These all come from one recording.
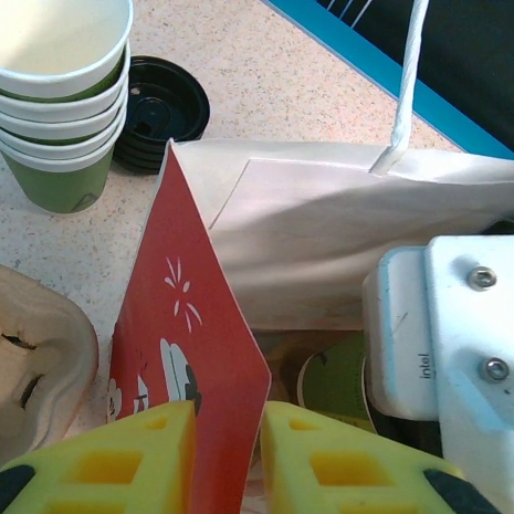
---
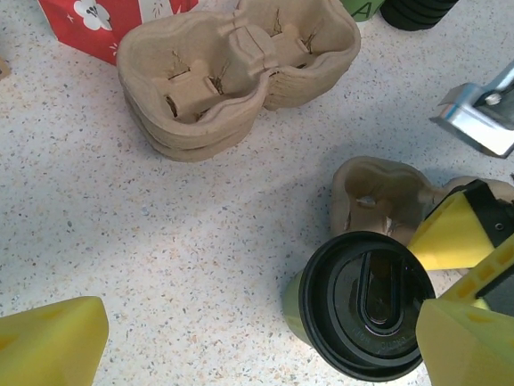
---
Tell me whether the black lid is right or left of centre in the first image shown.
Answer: Left.
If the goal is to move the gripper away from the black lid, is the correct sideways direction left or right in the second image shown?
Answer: Left.
